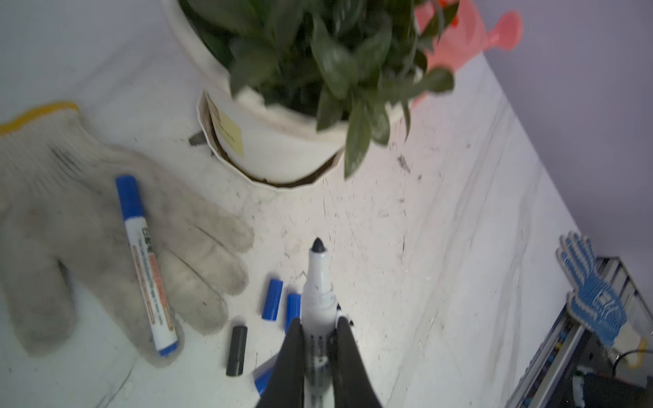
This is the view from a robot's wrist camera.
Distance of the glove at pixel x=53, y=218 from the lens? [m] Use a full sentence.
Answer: The glove at pixel x=53, y=218 lies at roughly 0.176 metres from the camera.
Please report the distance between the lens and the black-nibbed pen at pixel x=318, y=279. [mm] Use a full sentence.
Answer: The camera is separated from the black-nibbed pen at pixel x=318, y=279 by 81 millimetres.
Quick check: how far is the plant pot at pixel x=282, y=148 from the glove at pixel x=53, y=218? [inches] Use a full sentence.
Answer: In the real scene, the plant pot at pixel x=282, y=148 and the glove at pixel x=53, y=218 are separated by 7.3 inches, point to point.
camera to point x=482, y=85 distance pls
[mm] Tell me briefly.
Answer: Point x=482, y=85 sits 456 millimetres from the camera.
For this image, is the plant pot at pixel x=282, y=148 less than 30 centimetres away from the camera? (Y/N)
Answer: Y
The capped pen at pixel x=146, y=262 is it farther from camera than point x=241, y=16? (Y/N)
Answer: Y
